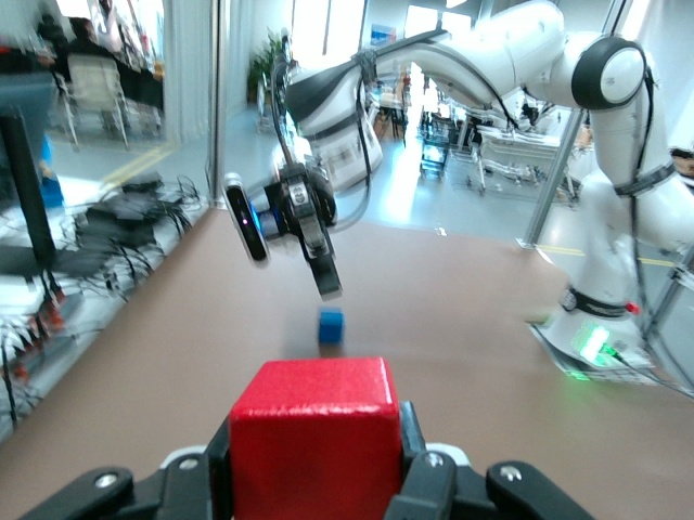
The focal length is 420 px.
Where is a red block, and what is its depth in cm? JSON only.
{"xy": [315, 423], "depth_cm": 11.9}
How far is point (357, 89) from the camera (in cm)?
55.7
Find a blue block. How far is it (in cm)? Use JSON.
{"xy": [331, 324], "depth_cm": 85.0}
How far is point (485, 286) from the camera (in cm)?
124.2
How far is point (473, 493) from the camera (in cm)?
10.7
